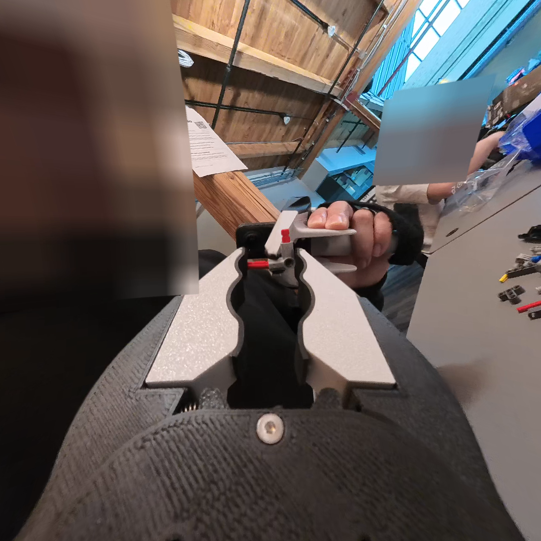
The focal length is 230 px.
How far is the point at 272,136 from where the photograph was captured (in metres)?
4.515

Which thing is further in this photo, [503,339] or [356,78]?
[356,78]

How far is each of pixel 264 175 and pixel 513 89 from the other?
13.028 ft

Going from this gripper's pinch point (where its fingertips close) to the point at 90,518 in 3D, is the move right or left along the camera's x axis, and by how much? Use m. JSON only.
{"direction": "left", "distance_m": 0.030}

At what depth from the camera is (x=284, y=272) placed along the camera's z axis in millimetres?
139

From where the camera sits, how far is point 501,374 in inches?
7.97

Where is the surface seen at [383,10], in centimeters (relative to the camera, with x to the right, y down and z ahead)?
(184.9, -424.5, 371.1)

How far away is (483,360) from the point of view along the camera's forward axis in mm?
228

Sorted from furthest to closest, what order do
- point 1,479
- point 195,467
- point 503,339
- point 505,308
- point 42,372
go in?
1. point 505,308
2. point 503,339
3. point 42,372
4. point 1,479
5. point 195,467

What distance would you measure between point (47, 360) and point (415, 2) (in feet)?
19.655

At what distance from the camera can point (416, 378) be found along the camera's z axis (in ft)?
0.208

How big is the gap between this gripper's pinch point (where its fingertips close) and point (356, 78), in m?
5.584

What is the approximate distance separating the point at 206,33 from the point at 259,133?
2047mm

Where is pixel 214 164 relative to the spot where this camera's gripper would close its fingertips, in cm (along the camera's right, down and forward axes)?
(-24.2, -44.0, 82.1)

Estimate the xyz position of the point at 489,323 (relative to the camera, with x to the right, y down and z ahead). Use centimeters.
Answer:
(25.3, 6.1, 26.2)

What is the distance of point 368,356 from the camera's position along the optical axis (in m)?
0.069

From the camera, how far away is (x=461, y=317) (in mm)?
308

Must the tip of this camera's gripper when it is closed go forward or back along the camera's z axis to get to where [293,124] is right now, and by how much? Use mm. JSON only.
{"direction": "forward", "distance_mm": 4491}

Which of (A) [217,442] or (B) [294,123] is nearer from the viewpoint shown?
(A) [217,442]

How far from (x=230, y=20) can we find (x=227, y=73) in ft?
2.155

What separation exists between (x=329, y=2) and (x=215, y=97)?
2062mm

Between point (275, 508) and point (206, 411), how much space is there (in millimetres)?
22

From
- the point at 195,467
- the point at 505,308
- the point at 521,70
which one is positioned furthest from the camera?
the point at 521,70

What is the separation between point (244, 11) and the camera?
205.2 cm

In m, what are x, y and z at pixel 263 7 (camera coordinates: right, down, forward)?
(-0.075, -2.972, 2.565)

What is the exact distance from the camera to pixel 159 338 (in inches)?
2.93

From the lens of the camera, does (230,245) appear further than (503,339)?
Yes
